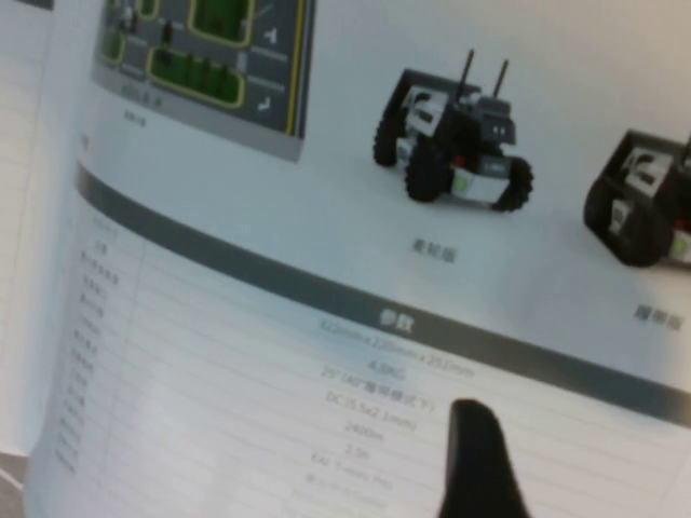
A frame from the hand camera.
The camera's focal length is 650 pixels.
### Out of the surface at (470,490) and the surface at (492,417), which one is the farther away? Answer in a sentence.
I'd go with the surface at (492,417).

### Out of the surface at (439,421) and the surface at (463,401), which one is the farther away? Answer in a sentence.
I'd go with the surface at (439,421).

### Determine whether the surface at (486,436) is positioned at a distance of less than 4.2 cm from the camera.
No

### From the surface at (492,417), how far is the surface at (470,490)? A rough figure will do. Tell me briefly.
roughly 2 cm

